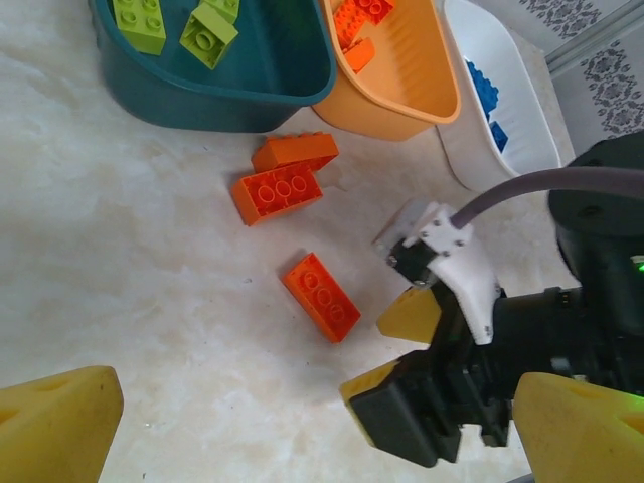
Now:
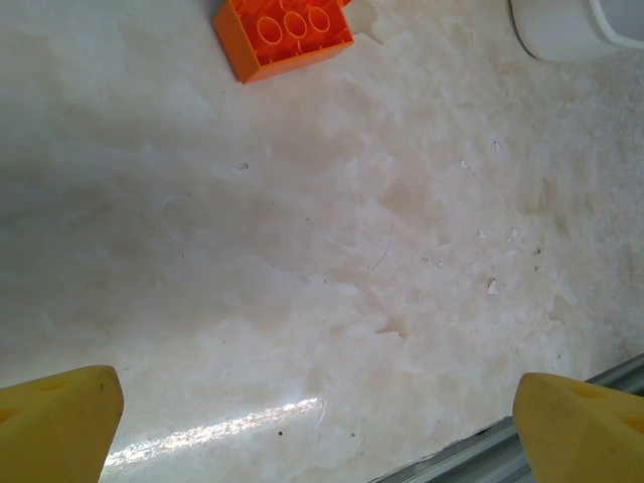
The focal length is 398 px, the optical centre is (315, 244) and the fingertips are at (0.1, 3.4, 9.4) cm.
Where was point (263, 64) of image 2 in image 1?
[262, 215]
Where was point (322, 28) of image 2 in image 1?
[301, 189]
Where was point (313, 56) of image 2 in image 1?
[295, 207]
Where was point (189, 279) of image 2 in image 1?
[209, 359]
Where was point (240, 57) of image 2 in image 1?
[247, 211]
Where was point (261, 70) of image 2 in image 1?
[260, 218]
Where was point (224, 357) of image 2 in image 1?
[231, 419]
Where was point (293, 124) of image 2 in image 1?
[282, 250]
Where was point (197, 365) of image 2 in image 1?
[212, 424]
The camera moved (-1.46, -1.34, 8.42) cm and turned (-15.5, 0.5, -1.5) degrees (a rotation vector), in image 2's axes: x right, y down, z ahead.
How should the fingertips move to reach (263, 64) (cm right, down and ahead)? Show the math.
Match in image 1: (262, 215)
Lens distortion: small
Corrected for the turn = (262, 215) rotated by (15.5, -0.5, 1.5) degrees = (257, 100)
Parallax in y = 100 - 64 = 36 px
Pixels from centre = 100 - 244 = -144 px
Depth = (focal length * move down - pixels from centre * move ahead) / parallax = (398 * (-1.34) - (-144) * 8.42) / 36 = (-533.32 - (-1212.48)) / 36 = 679.16 / 36 = 18.9 cm
Right of the camera = (x - centre x) * depth / focal length = (263 - 315) * 18.9 / 398 = -2.5 cm
Down from the camera = (y - centre y) * depth / focal length = (64 - 244) * 18.9 / 398 = -8.5 cm
From the fingertips = (right, down, depth) - fingertips = (-2.5, -8.5, 18.9) - (0.1, 3.4, 9.4) = (-2.6, -11.9, 9.5) cm
Between the fingers? no
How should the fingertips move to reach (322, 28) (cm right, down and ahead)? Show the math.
Match in image 1: (301, 189)
Lens distortion: small
Corrected for the turn = (301, 189) rotated by (15.5, -0.5, 1.5) degrees = (299, 72)
Parallax in y = 72 - 28 = 44 px
Pixels from centre = 72 - 244 = -172 px
Depth = (focal length * move down - pixels from centre * move ahead) / parallax = (398 * (-1.34) - (-172) * 8.42) / 44 = (-533.32 - (-1448.24)) / 44 = 914.92 / 44 = 20.8 cm
Right of the camera = (x - centre x) * depth / focal length = (322 - 315) * 20.8 / 398 = 0.4 cm
Down from the camera = (y - centre y) * depth / focal length = (28 - 244) * 20.8 / 398 = -11.3 cm
From the fingertips = (right, down, depth) - fingertips = (0.4, -11.3, 20.8) - (0.1, 3.4, 9.4) = (0.3, -14.7, 11.4) cm
Between the fingers? no
